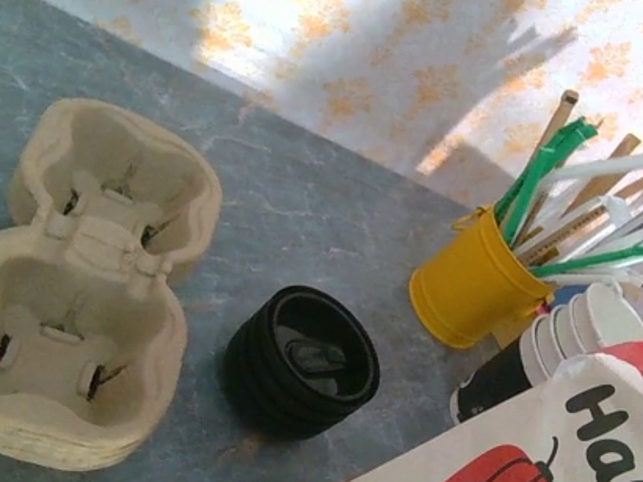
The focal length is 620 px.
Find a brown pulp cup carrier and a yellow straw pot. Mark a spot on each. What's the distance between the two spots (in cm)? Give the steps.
Brown pulp cup carrier: at (49, 352), depth ≈ 31.1 cm
Yellow straw pot: at (474, 286), depth ≈ 54.4 cm
Difference across the image ≈ 24.8 cm
Depth difference = 54.4 − 31.1 = 23.3 cm
Distance = √(difference across the image² + depth difference²) = √(24.8² + 23.3²) = 34.0 cm
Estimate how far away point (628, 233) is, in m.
0.53
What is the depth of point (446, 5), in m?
0.58
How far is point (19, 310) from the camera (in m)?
0.31
